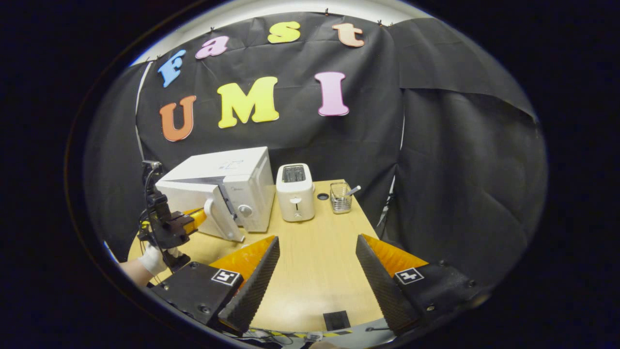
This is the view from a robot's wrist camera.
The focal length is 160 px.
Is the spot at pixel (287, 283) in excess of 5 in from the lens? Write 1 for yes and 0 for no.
1

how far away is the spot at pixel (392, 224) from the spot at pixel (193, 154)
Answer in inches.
58 in

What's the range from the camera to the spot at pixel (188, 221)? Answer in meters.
0.25 m

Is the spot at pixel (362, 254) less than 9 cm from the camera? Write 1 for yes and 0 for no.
0

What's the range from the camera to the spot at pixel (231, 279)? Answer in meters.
0.06 m

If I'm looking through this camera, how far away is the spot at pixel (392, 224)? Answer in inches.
41 in

